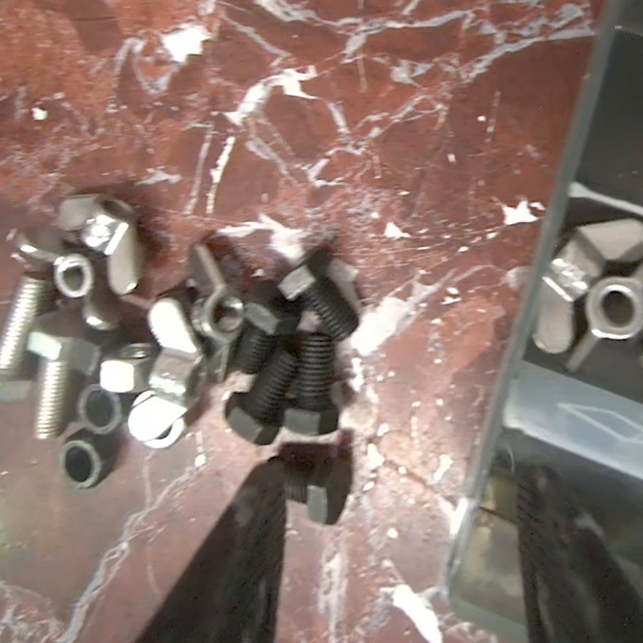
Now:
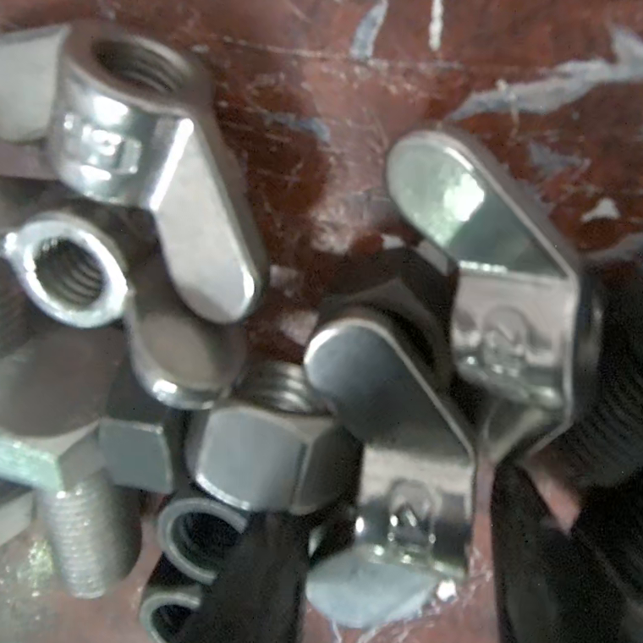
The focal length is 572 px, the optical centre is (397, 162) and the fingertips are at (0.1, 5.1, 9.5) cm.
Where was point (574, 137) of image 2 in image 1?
[249, 246]
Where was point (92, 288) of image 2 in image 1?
[79, 283]
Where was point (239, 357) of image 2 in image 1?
[124, 310]
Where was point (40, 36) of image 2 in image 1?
[87, 197]
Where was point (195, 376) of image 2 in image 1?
[109, 315]
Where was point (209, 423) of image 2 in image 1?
[109, 353]
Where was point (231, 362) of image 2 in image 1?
[121, 311]
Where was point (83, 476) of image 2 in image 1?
[64, 358]
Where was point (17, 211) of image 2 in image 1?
[64, 252]
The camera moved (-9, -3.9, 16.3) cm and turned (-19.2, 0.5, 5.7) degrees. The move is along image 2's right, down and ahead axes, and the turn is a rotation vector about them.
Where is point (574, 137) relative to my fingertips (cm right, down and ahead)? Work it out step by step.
Match in image 1: (249, 246)
Lens distortion: small
Without the rotation = (249, 246) rotated by (19.2, -0.5, -5.7) degrees = (243, 68)
Parallax in x = 243 - 574 = -331 px
Pixels from centre = 243 - 397 = -154 px
Depth = (focal length * move right - pixels from centre * move ahead) / parallax = (572 * (-9) - (-154) * 16.3) / (-331) = (-5148 - (-2510.2)) / (-331) = -2637.8 / (-331) = 8.0 cm
Right of the camera = (x - centre x) * depth / focal length = (574 - 397) * 8.0 / 572 = 2.5 cm
Down from the camera = (y - centre y) * depth / focal length = (137 - 162) * 8.0 / 572 = -0.3 cm
Offset = (right, down, depth) - fingertips = (2.5, -0.3, 8.0) - (0.1, 5.1, 9.5) = (2.4, -5.4, -1.5) cm
If I closed now, would that point be between the fingertips? no
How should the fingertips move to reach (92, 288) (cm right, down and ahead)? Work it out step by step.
Match in image 1: (79, 283)
Lens distortion: small, but non-square pixels can throw off triangulation
Depth ≈ 8.3 cm
Right of the camera = (x - centre x) * depth / focal length = (92 - 397) * 8.3 / 572 = -4.4 cm
Down from the camera = (y - centre y) * depth / focal length = (288 - 162) * 8.3 / 572 = 1.8 cm
Offset = (right, down, depth) - fingertips = (-4.4, 1.8, 8.3) - (0.1, 5.1, 9.5) = (-4.5, -3.3, -1.2) cm
If I closed now, would that point be between the fingertips? no
